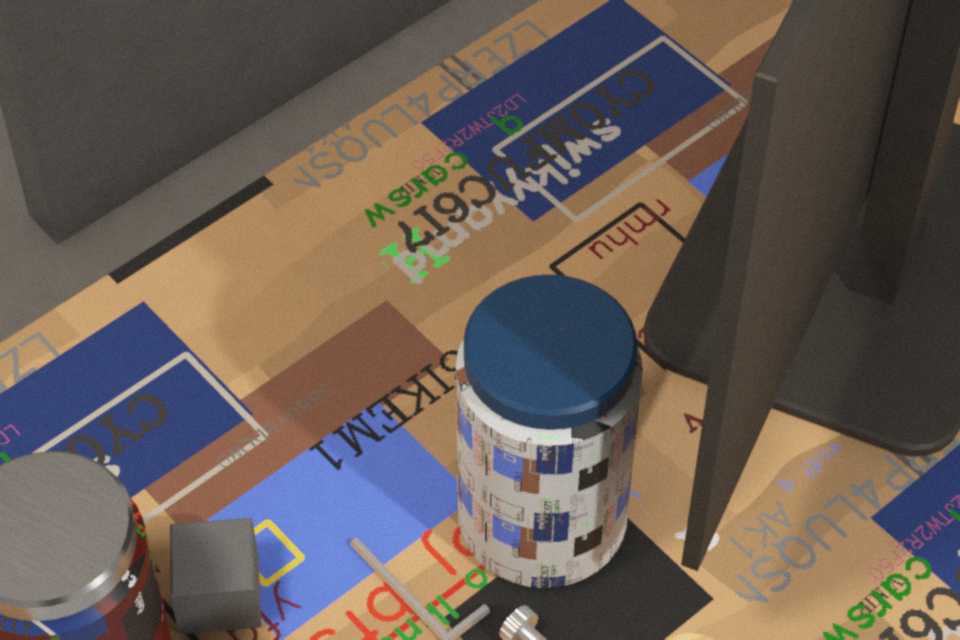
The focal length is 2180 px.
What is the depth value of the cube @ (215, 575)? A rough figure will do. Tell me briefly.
Somewhere near 101 cm.

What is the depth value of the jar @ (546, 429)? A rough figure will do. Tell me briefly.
Somewhere near 94 cm.

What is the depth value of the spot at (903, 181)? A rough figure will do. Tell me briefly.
Somewhere near 107 cm.

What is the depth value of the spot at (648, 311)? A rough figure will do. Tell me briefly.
Somewhere near 114 cm.

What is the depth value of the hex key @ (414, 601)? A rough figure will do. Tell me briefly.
Somewhere near 104 cm.

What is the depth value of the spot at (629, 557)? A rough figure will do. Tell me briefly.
Somewhere near 106 cm.

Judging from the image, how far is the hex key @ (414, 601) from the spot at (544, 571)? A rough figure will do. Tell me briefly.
My estimate is 6 cm.

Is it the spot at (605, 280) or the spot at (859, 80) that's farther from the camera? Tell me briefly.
Probably the spot at (605, 280).

